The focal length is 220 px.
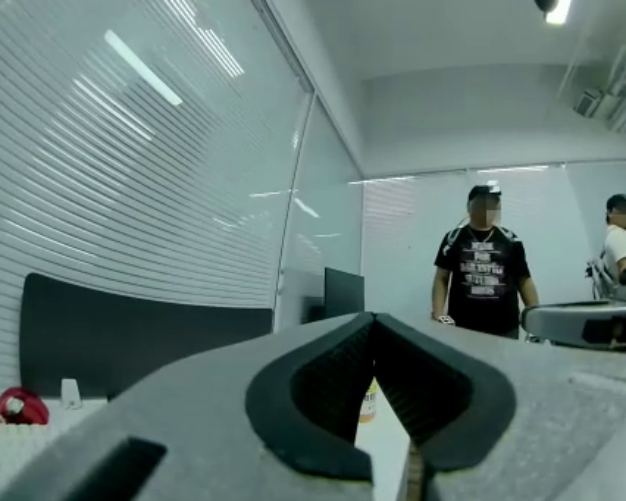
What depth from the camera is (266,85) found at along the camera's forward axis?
0.92m

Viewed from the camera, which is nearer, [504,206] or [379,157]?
[504,206]

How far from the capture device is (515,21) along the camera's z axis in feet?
3.07

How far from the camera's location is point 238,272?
0.87 m

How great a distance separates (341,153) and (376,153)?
77.4 cm

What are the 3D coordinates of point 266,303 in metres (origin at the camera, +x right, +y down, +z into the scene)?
(-0.205, 0.233, 1.013)

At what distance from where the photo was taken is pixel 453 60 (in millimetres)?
1770

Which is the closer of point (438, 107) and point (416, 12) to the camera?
point (416, 12)

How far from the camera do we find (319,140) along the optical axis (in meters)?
1.46

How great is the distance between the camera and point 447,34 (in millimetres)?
1455

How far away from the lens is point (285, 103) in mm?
1082

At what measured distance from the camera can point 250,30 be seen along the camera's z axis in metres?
0.75

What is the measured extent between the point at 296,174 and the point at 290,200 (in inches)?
6.38

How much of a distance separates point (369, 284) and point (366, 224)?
0.65m

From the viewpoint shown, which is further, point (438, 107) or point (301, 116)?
point (438, 107)

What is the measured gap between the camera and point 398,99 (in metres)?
2.29

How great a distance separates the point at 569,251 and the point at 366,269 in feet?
7.13

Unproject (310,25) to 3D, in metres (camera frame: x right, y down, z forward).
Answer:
(-0.126, -1.614, 1.146)

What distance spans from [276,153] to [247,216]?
0.38 m

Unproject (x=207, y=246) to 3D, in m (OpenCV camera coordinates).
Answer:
(-0.350, -0.007, 0.747)

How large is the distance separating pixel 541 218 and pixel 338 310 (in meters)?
2.23
